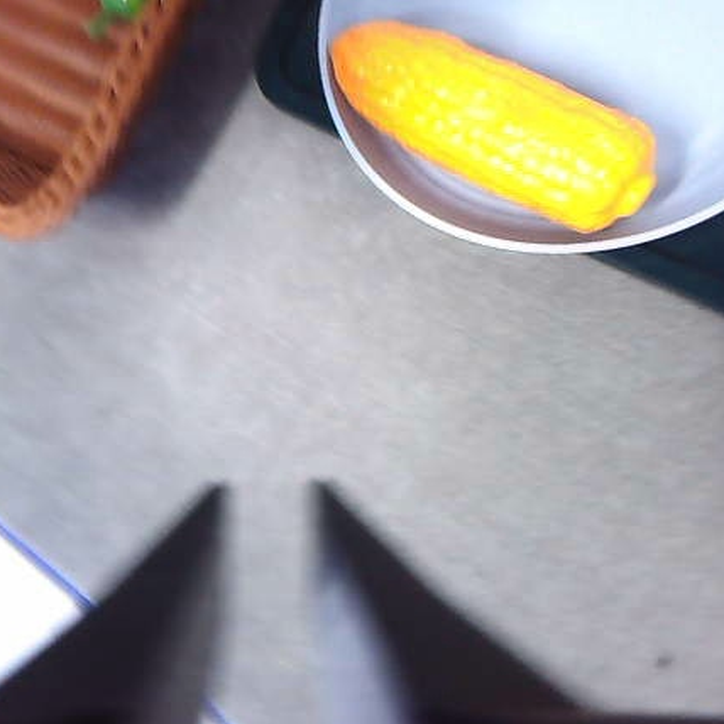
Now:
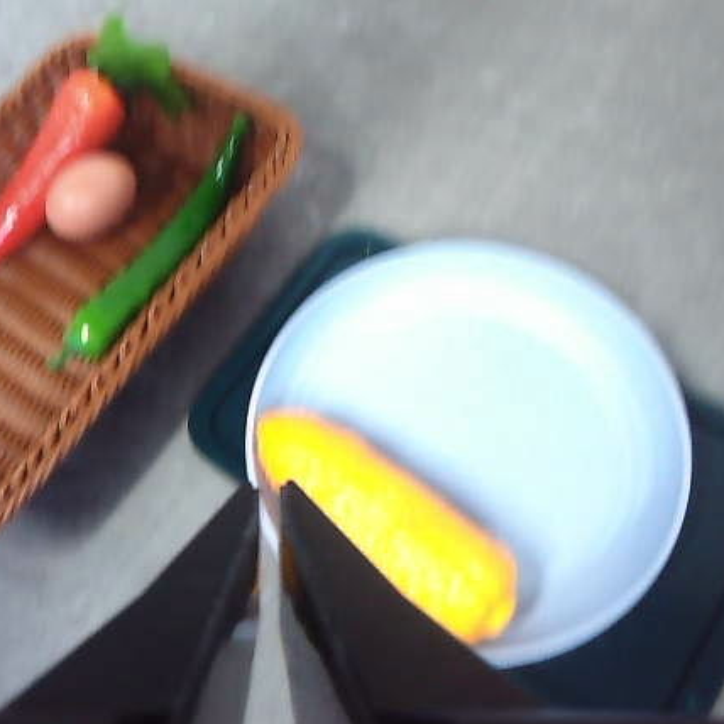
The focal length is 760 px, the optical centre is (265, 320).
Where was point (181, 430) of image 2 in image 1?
[251, 85]
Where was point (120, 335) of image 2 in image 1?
out of view
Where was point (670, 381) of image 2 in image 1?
out of view
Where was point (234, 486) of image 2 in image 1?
[316, 129]
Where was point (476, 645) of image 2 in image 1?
[604, 235]
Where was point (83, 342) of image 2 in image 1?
[122, 1]
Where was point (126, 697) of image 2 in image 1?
on the gripper
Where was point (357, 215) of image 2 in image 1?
out of view
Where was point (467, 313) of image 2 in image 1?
out of view
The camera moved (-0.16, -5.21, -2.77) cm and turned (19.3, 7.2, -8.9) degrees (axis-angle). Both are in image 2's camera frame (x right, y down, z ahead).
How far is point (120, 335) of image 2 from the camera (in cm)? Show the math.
In image 1: out of view, so can't triangulate
Estimated depth ≈ 41.3 cm
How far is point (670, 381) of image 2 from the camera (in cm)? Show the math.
In image 1: out of view, so can't triangulate
Estimated depth ≈ 34.8 cm
